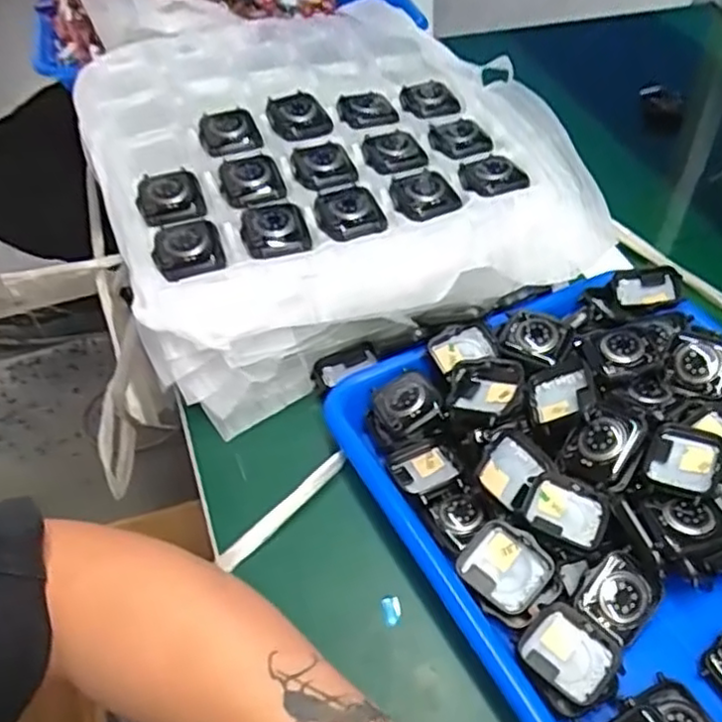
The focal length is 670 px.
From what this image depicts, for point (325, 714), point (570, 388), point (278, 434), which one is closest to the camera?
point (325, 714)

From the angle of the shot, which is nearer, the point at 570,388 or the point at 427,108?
the point at 570,388

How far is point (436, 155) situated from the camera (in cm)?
48.1

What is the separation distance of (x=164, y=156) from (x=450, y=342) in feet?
0.77

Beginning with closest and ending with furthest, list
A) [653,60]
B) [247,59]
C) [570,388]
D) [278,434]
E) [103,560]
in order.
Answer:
[103,560], [570,388], [278,434], [247,59], [653,60]

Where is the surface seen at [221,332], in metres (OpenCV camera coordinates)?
(-0.076, -0.012, 0.406)

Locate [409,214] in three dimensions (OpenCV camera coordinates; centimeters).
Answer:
(3.4, -8.8, 44.2)

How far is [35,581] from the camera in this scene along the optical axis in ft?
0.98

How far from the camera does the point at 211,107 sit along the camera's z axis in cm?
53.6

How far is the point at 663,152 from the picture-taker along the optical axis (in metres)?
0.94

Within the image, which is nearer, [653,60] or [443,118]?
[443,118]

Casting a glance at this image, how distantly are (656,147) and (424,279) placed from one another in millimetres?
679

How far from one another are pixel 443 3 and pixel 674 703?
54.36 inches

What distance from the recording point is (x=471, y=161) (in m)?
0.47

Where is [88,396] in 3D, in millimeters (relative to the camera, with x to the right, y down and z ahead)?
(-552, 88, 1504)

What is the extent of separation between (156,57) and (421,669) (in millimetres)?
533

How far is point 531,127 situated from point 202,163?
0.742 feet

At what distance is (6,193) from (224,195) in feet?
1.72

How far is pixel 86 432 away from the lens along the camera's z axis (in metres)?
1.49

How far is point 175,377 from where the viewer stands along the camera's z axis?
16.39 inches

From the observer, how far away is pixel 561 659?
28.3 cm

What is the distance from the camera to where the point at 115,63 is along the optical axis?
2.047 ft

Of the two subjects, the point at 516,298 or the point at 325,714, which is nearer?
the point at 325,714
